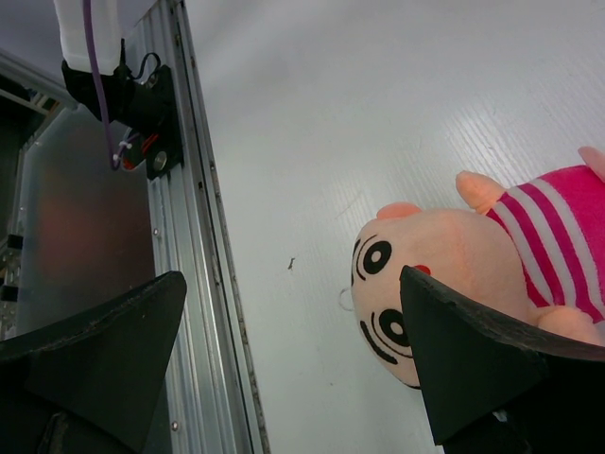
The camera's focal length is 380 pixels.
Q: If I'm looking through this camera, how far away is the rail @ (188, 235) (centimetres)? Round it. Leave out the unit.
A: 46
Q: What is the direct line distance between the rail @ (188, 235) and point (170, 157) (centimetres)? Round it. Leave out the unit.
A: 13
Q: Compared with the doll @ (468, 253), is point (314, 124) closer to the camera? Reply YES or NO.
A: NO.
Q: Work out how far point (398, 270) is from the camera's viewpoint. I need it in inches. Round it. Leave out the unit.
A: 8
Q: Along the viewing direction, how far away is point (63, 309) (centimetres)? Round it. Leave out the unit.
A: 60
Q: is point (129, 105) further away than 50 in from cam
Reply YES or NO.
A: NO.
